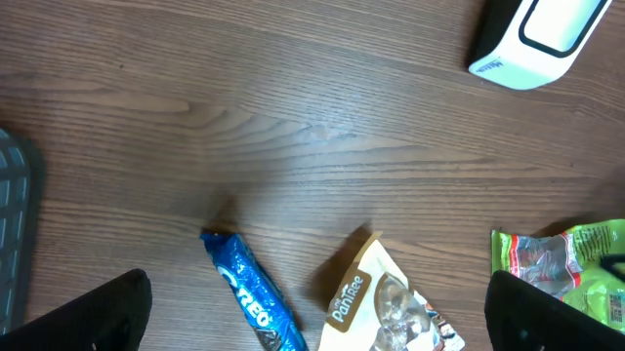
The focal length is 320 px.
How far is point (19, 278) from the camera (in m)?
0.32
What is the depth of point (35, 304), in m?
0.34
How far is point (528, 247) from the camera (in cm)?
42.9
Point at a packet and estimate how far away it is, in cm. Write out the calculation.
Location: (268, 312)
Edge pixels: (238, 301), (271, 281)
Apparent size = sqrt((271 - 238)^2 + (301 - 281)^2) = 39 px
Physical size: about 4.0 cm
Distance from the camera = focal length * physical size / apparent size = 320 * 4.0 / 39 = 32.8 cm
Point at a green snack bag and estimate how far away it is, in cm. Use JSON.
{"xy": [554, 262], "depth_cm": 42.7}
